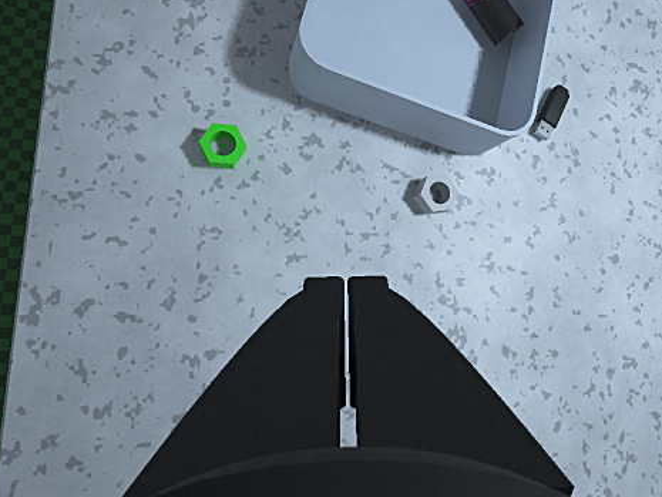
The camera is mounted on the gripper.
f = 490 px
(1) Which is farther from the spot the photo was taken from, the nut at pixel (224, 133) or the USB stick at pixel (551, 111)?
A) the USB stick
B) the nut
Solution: A)
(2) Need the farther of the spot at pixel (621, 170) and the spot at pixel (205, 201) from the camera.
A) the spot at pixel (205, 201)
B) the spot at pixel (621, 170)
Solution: B)
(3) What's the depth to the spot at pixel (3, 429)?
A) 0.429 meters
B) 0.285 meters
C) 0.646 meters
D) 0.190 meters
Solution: B)
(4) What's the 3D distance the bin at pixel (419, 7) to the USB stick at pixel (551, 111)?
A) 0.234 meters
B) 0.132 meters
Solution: B)
